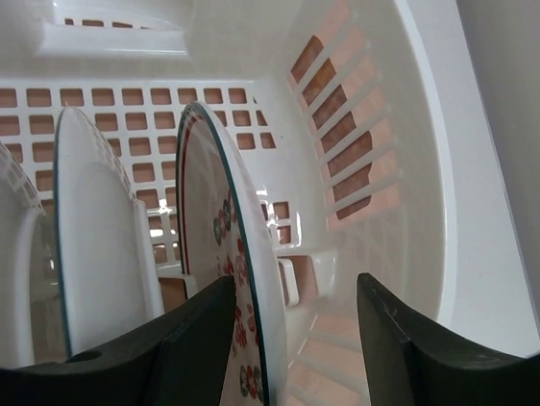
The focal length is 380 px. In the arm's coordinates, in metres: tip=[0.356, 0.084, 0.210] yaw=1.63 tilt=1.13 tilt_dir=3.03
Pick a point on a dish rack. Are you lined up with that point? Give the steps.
Dish rack: at (347, 100)
Spot straight below the gripper: (233, 304)
Error right in the picture ≈ 0.064 m
Error up in the picture ≈ 0.141 m
Picture right, in the arm's axes = (cos(yaw), sin(yaw)) = (cos(1.63), sin(1.63)) = (-0.059, 0.998)
Picture up, in the arm's axes = (-sin(yaw), cos(yaw)) = (-0.998, -0.059)
Move = error right × picture right + error up × picture up = 0.064 × (-0.059, 0.998) + 0.141 × (-0.998, -0.059) = (-0.144, 0.056) m
Goal = tip + move = (0.356, 0.084) + (-0.144, 0.056) = (0.212, 0.140) m
Distance to move = √((-0.144)² + 0.056²) = 0.155 m
Lined up (within 0.02 m)? 0.155 ≥ 0.02, so no
